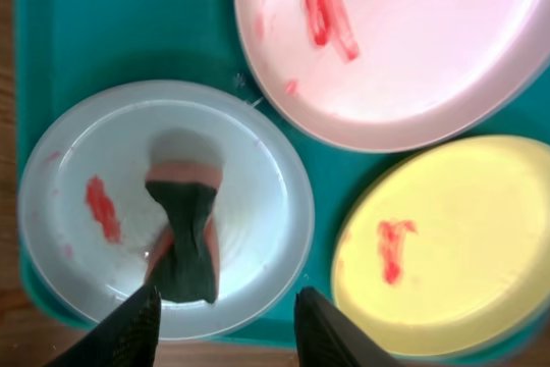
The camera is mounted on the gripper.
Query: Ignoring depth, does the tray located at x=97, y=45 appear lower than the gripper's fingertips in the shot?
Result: No.
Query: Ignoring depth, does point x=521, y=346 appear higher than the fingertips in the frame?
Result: No.
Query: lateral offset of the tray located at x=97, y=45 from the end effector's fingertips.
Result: The TCP must translate sideways to align with the tray, by 7.6 cm left.
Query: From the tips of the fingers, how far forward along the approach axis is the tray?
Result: The gripper's remaining advance to be level with the tray is 13.7 cm.
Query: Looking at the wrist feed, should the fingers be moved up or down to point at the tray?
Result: In the gripper's camera frame, the direction toward the tray is up.
